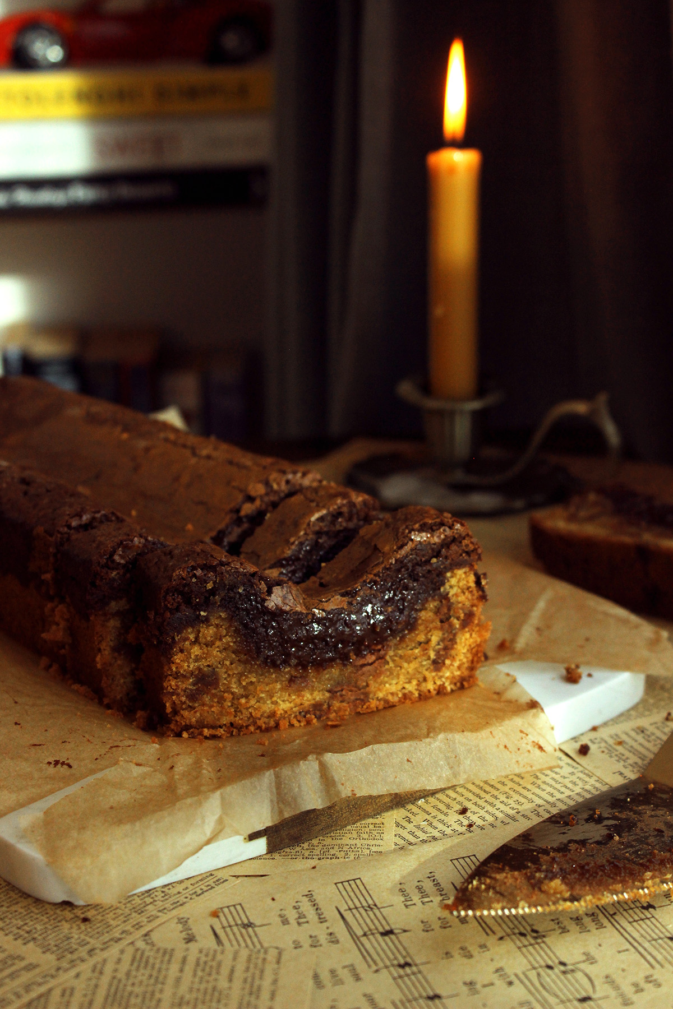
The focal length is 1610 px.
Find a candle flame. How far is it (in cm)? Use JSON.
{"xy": [455, 95], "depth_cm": 58.7}
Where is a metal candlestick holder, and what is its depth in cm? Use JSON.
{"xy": [470, 464], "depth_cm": 62.5}
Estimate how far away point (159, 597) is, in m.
0.431
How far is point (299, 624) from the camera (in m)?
0.438
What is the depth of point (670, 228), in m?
0.660
